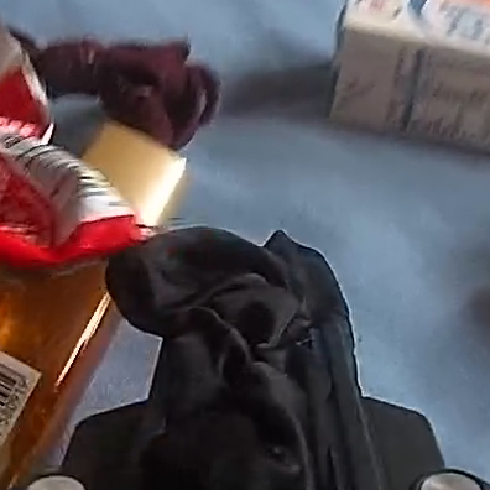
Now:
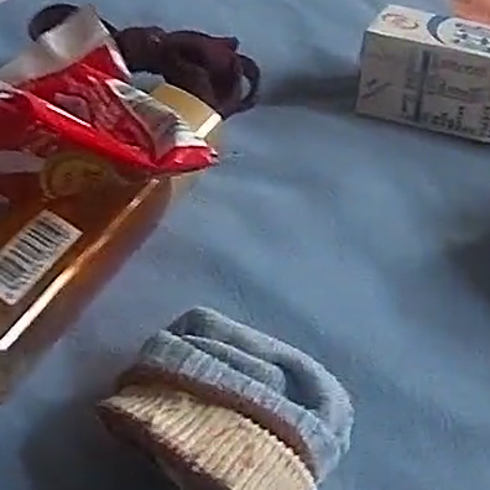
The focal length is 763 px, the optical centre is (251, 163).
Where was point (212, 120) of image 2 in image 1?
[171, 164]
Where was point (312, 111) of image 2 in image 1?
[281, 123]
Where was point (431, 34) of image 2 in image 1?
[417, 22]
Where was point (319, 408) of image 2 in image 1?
out of view
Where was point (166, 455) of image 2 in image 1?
out of view
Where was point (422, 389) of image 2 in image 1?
out of view
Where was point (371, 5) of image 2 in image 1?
out of view
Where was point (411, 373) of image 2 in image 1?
hidden
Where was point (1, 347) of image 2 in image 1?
out of view
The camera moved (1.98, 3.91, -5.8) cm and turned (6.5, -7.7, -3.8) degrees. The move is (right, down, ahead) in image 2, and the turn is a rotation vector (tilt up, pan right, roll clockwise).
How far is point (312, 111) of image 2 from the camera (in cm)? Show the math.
In image 1: (281, 123)
Lens distortion: small
With the camera's turn undone = (281, 123) rotated by (-6.5, 7.7, 3.8) degrees = (385, 215)
Parallax in y = 215 - 111 = 104 px
Pixels from centre = 215 - 163 = 52 px
Depth = (focal length * move down - pixels from centre * move ahead) / parallax = (763 * 3.91 - 52 * (-5.8)) / 104 = (2983.33 - (-301.6)) / 104 = 3284.93 / 104 = 31.6 cm
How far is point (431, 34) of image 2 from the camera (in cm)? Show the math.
In image 1: (417, 22)
Lens distortion: small
With the camera's turn undone = (417, 22) rotated by (-6.5, 7.7, 3.8) degrees = (532, 121)
Parallax in x = 532 - 431 = 101 px
Pixels from centre = 532 - 251 = 281 px
Depth = (focal length * move right - pixels from centre * move ahead) / parallax = (763 * 1.98 - 281 * (-5.8)) / 101 = (1510.74 - (-1629.8)) / 101 = 3140.54 / 101 = 31.1 cm
